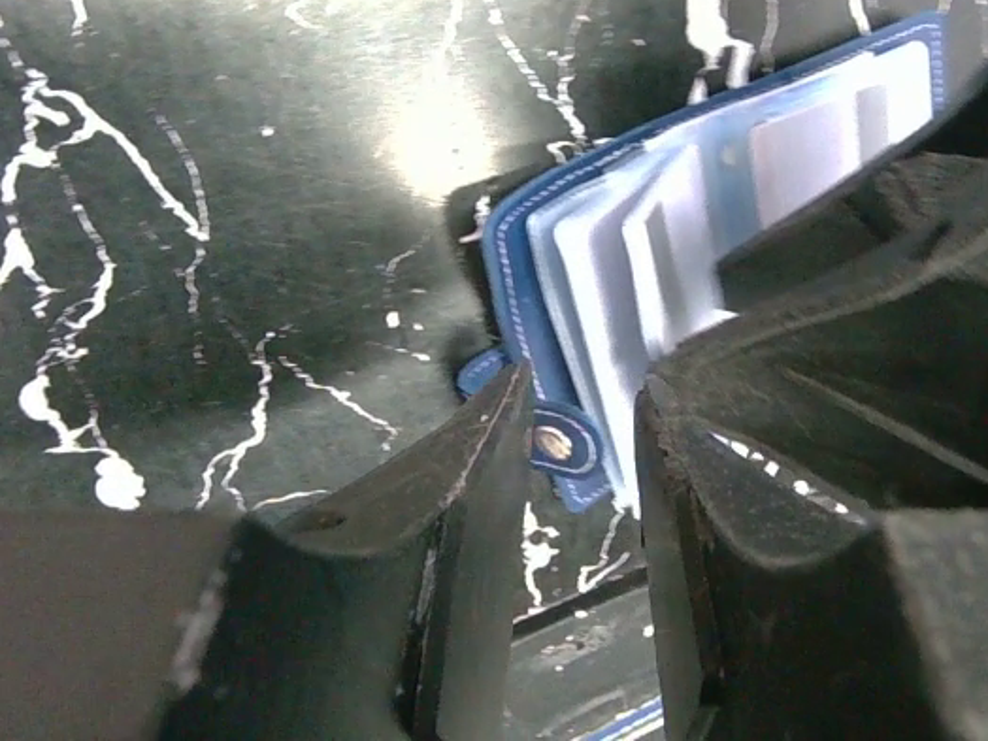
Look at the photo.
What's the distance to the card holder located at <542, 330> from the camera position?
18.9 centimetres.
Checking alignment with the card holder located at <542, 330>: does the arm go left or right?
Left.
